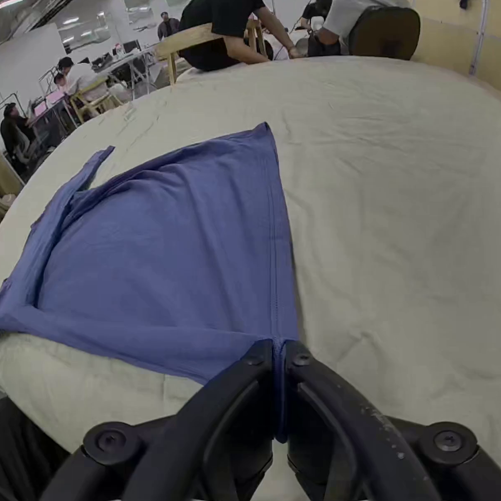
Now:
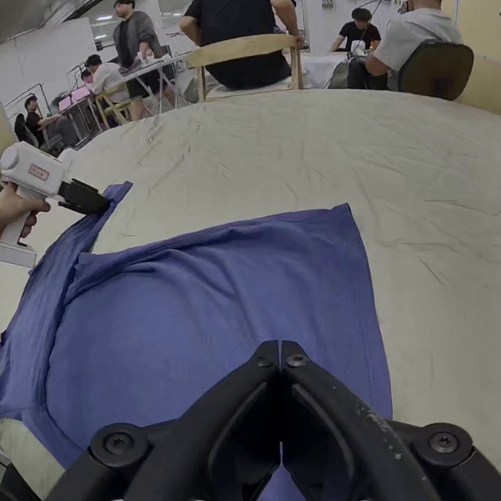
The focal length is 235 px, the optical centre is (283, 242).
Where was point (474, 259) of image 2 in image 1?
[373, 145]
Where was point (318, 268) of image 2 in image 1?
[241, 161]
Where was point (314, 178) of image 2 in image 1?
[250, 116]
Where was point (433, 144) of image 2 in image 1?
[359, 85]
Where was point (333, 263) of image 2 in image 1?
[252, 156]
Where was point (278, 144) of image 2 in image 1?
[227, 101]
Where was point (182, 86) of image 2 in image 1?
[152, 76]
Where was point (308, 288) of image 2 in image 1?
[232, 171]
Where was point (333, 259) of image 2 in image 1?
[253, 155]
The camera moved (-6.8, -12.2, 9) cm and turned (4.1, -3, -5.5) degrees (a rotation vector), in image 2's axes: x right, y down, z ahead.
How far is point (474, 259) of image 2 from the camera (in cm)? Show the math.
In image 1: (373, 145)
Lens distortion: too large to triangulate
Estimated depth ≈ 21.7 cm
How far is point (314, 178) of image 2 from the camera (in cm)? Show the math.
In image 1: (250, 116)
Lens distortion: too large to triangulate
Estimated depth ≈ 34.1 cm
